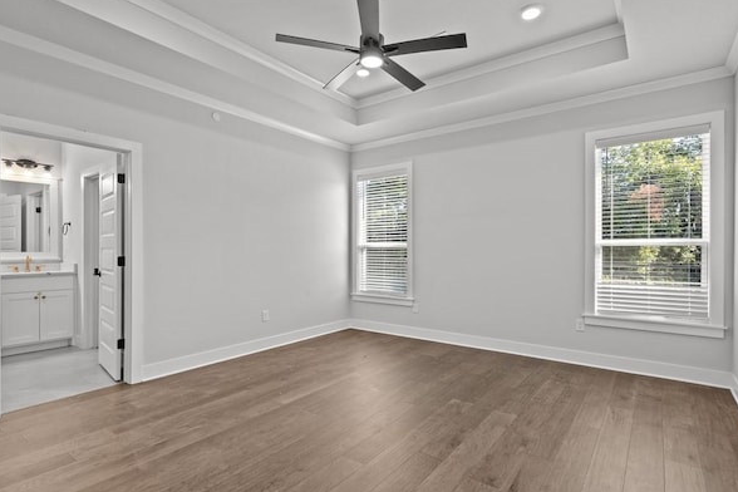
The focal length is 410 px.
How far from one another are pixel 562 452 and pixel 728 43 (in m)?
3.28

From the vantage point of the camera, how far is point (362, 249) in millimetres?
6146

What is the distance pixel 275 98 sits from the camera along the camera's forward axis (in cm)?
437

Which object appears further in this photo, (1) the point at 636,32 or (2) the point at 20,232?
(2) the point at 20,232

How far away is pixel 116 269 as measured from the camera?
3753mm

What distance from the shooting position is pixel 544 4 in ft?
10.1

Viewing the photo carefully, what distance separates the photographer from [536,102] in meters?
4.32

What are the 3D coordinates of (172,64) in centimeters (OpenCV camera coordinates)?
(-171, -158, 351)

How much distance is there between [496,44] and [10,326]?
594cm

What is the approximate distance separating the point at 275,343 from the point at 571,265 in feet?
11.5

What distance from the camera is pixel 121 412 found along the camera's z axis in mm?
3032

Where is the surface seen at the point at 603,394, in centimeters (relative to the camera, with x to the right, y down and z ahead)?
(194, 123, 337)

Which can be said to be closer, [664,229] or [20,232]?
[664,229]

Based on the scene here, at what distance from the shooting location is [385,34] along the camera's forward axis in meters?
3.54

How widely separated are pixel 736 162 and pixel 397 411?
3.48 meters

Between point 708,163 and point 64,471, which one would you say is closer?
point 64,471

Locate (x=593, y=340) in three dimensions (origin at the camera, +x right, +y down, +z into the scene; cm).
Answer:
(230, 97, 416)

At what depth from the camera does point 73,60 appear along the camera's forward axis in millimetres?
3262

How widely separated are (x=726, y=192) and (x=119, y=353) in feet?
18.3

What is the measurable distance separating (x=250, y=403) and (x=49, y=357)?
9.96 ft

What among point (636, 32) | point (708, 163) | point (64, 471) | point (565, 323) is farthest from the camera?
point (565, 323)

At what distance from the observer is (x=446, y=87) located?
441cm

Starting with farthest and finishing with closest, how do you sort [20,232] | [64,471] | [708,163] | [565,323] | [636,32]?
[20,232] > [565,323] > [708,163] > [636,32] > [64,471]
